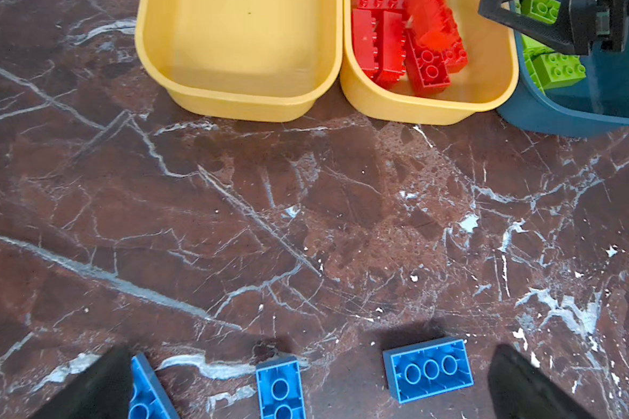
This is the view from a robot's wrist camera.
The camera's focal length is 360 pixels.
Prompt: Making a two-panel strip of the blue brick at x=427, y=368 and the blue lego at x=277, y=376 arranged as they are in the photo, which panel goes on the left, the blue brick at x=427, y=368 or the blue lego at x=277, y=376? Answer in JSON.
Response: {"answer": "the blue lego"}

Prompt: If the image were rotated by two quarter turns, would the blue brick at x=427, y=368 sit on the right or left? Answer in JSON.
Response: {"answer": "left"}

